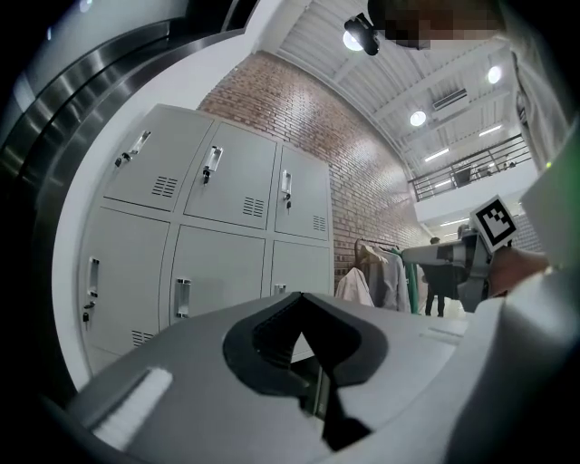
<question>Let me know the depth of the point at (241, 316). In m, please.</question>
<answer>0.067 m</answer>
